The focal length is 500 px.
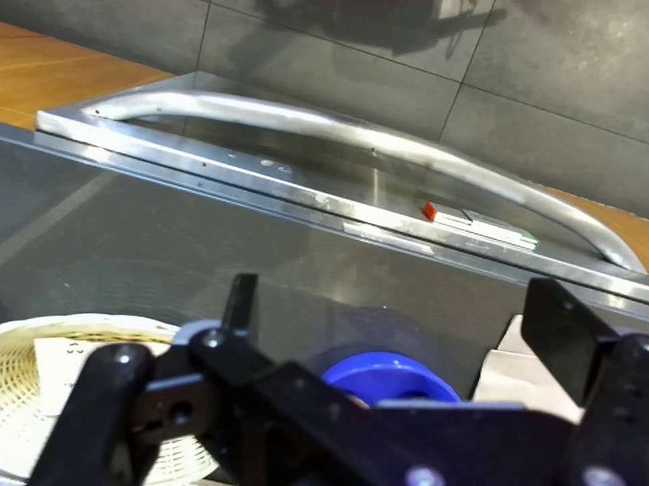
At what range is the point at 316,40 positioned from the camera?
114.5cm

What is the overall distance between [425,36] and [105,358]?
1.198 meters

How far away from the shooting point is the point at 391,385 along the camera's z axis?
42.5 cm

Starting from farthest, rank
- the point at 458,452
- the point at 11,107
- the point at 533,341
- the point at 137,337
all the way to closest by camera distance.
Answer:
the point at 11,107, the point at 137,337, the point at 533,341, the point at 458,452

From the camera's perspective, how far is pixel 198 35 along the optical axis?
1127mm

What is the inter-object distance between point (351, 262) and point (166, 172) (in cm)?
16.1

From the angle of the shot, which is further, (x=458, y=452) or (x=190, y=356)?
(x=190, y=356)

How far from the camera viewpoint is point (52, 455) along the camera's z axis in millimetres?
78

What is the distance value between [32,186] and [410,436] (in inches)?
14.54

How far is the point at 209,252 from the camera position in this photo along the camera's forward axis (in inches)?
15.14

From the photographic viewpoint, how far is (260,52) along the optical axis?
1.149 meters

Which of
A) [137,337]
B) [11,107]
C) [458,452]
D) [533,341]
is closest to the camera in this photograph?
[458,452]

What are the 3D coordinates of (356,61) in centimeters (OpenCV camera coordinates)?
(7.4, -42.7, 116.7)

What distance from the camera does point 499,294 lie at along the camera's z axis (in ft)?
1.339

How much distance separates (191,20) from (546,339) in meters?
1.162

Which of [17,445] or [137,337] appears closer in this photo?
[137,337]

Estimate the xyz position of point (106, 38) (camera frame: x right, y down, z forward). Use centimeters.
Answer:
(-50.1, -47.0, 112.0)

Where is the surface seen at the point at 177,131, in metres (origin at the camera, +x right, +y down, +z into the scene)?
(-0.135, -0.102, 0.449)

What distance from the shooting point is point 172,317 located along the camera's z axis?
0.406 m

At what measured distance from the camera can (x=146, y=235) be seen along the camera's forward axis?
0.377 metres

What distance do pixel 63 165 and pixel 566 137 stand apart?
1.215 metres

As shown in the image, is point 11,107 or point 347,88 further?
point 347,88

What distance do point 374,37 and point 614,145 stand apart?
0.660m
